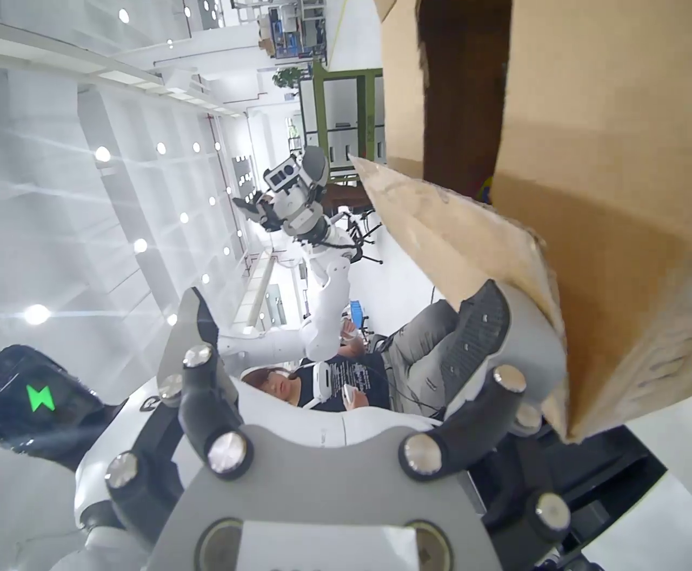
Which is the more distant of pixel <281, 133> and pixel <300, 538>?
1. pixel <300, 538>
2. pixel <281, 133>
Answer: 2
